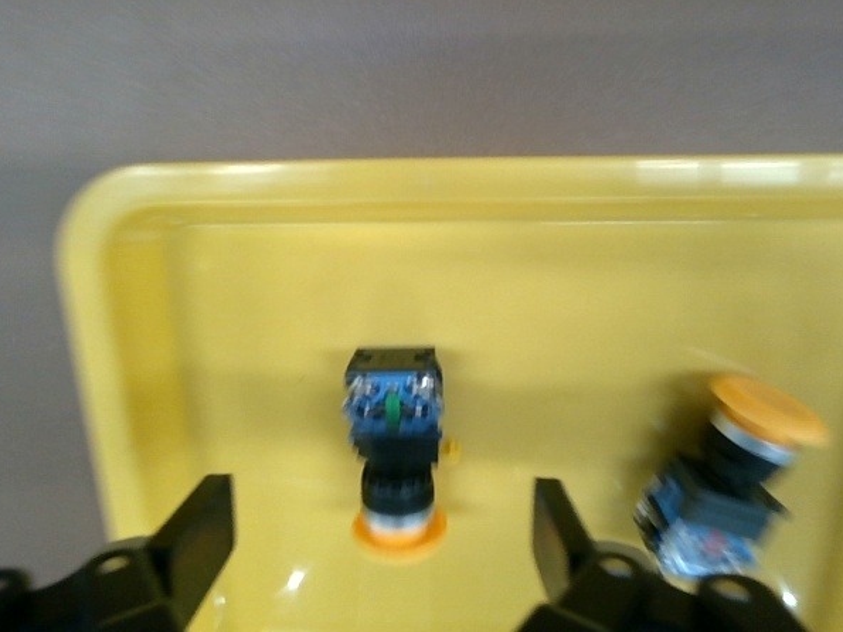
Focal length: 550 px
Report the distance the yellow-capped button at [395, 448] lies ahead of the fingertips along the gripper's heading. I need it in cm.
3.8 centimetres.

